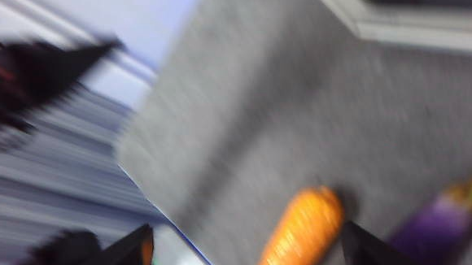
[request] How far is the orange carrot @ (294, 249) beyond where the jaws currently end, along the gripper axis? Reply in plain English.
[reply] Approximately 16.8 cm.
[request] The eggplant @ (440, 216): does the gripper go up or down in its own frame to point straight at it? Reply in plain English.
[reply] It's down.
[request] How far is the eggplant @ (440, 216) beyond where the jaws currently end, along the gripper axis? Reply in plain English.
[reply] Approximately 14.3 cm.
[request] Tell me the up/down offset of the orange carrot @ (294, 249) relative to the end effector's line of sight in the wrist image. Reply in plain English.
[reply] That's 13.3 cm down, gripper frame.
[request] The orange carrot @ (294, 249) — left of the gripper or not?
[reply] Nope
